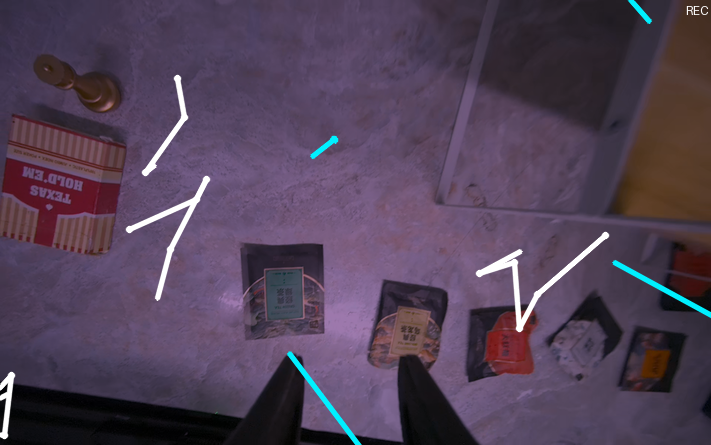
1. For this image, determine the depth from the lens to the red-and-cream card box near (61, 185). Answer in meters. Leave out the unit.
0.198
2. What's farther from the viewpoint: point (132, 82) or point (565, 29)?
point (565, 29)
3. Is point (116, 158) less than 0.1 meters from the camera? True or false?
false
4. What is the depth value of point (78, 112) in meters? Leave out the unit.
0.210
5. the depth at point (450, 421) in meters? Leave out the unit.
0.063
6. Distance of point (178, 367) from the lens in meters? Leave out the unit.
0.248
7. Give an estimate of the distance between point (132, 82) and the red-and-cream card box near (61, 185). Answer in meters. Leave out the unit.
0.096
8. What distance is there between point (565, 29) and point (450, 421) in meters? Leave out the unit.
0.369
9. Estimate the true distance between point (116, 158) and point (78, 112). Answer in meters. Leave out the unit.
0.049
